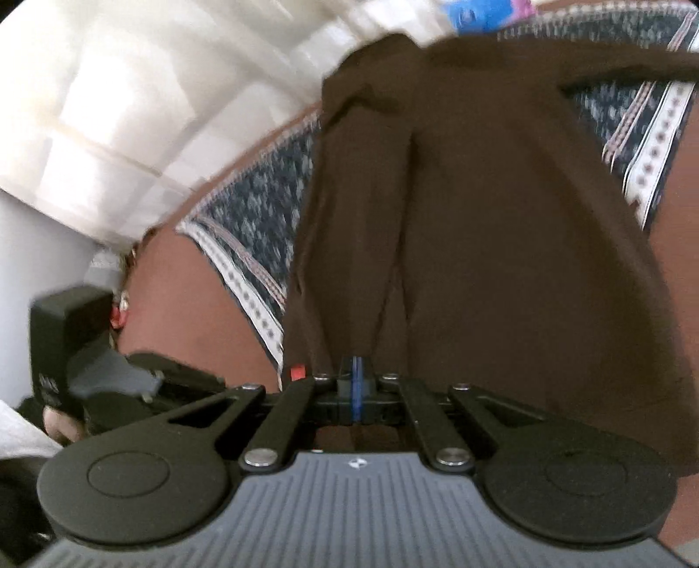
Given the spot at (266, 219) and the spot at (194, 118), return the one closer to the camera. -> spot at (266, 219)
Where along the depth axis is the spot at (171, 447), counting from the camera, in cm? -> 5.6
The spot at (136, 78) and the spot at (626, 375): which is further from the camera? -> spot at (136, 78)
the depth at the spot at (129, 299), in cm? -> 77.4
